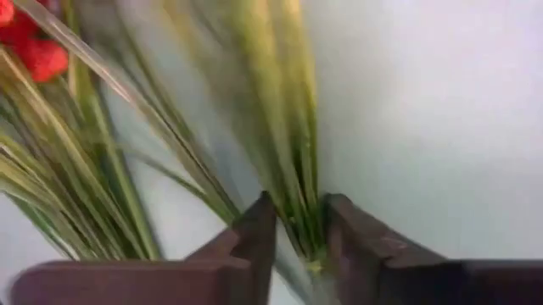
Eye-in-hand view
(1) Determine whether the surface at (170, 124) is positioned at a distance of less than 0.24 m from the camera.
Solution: yes
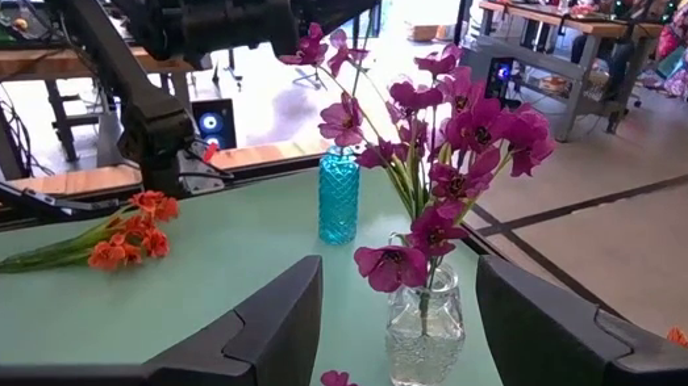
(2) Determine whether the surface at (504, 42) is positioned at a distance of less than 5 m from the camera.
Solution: yes
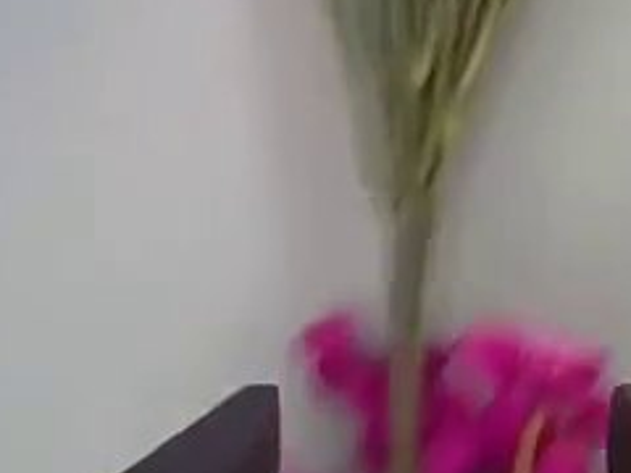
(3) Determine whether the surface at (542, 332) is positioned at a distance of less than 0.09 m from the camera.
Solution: no
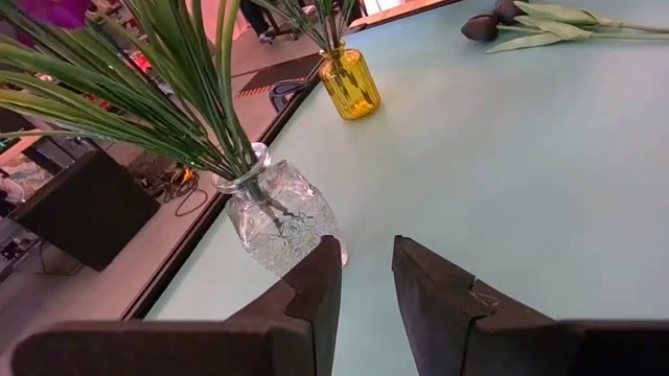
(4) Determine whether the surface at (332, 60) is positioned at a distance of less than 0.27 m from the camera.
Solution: no
